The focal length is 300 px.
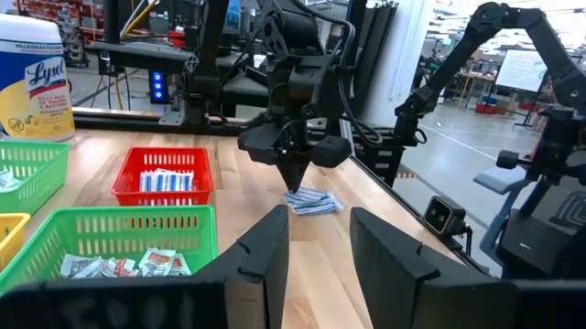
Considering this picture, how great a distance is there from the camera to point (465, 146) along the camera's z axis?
3.191m

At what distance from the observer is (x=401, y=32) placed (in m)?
3.038

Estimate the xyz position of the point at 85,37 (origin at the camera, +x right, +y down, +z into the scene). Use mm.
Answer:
(-2391, -1481, 3334)

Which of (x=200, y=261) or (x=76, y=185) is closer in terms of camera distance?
(x=200, y=261)

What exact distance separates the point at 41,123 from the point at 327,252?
1.762 feet

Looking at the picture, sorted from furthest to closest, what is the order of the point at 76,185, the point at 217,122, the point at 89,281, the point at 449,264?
the point at 217,122 > the point at 76,185 > the point at 449,264 > the point at 89,281

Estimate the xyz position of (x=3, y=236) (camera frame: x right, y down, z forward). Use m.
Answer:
(-0.269, 0.064, 0.270)

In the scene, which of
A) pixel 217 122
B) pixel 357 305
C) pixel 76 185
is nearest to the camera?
pixel 357 305

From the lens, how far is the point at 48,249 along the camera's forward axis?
0.260 m

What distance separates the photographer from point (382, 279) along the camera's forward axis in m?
0.077

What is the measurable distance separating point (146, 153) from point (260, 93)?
1.846ft

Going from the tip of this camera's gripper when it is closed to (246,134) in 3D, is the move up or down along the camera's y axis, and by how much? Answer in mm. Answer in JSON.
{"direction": "up", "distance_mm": 65}

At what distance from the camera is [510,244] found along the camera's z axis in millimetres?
791

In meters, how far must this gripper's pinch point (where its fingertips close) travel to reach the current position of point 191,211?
0.251

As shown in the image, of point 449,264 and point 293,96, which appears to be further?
point 293,96

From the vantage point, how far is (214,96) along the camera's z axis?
695mm

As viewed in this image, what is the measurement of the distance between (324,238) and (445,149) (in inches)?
119.97

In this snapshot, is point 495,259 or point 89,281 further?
point 495,259

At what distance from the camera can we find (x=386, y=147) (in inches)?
32.03

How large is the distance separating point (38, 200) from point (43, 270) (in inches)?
6.44

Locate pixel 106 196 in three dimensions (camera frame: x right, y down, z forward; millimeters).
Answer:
(-271, 42, 421)

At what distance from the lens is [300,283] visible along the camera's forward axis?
0.324 meters

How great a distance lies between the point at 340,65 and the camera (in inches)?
14.08

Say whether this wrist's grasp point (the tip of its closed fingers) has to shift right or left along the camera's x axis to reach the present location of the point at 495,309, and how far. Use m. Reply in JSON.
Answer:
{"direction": "right", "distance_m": 0.017}

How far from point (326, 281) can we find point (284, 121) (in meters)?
0.220

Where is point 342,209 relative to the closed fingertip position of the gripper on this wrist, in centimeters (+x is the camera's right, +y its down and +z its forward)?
(6.6, 5.0, 37.1)

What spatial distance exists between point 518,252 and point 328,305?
71.8 cm
